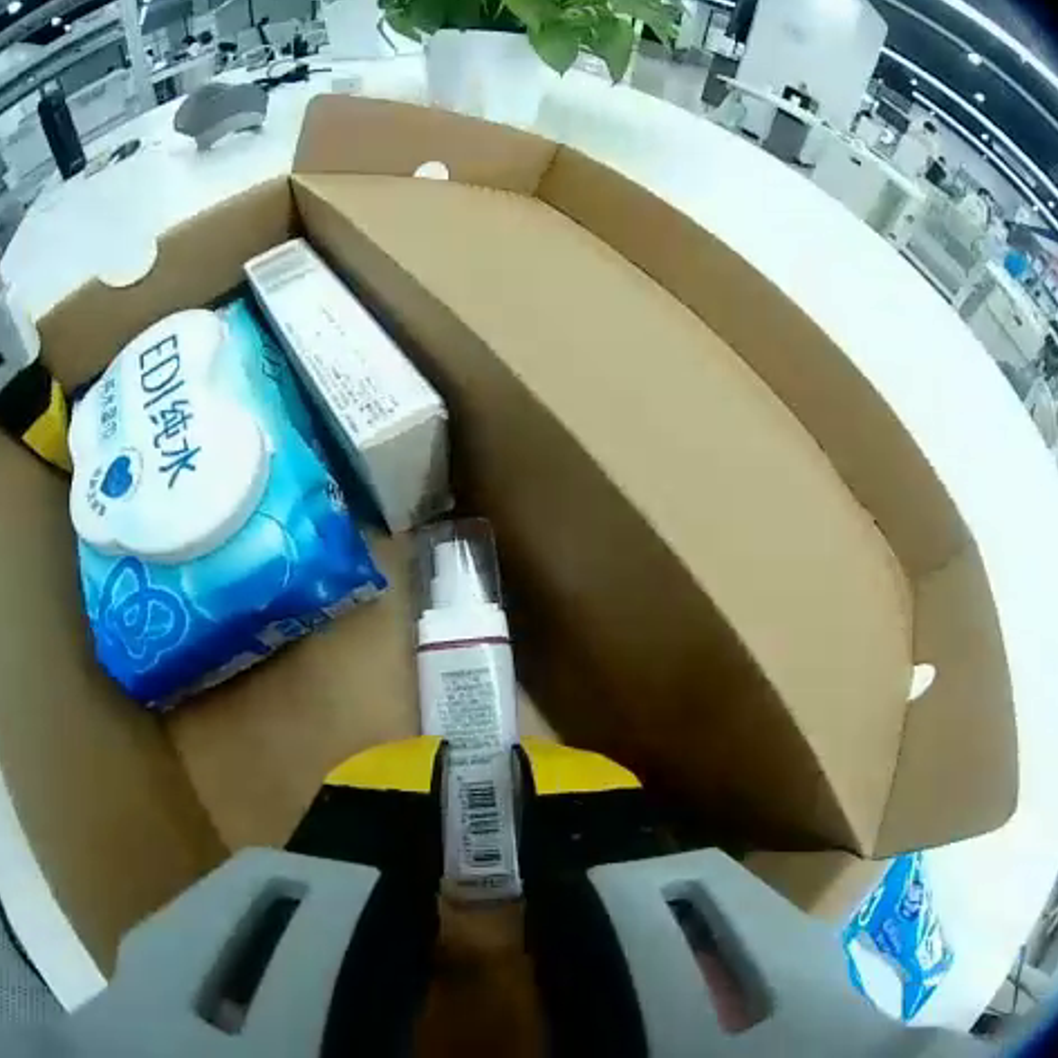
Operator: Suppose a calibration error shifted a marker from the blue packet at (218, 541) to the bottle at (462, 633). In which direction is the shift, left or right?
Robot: right
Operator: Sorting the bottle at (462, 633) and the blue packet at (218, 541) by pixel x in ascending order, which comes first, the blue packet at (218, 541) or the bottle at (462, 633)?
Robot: the blue packet
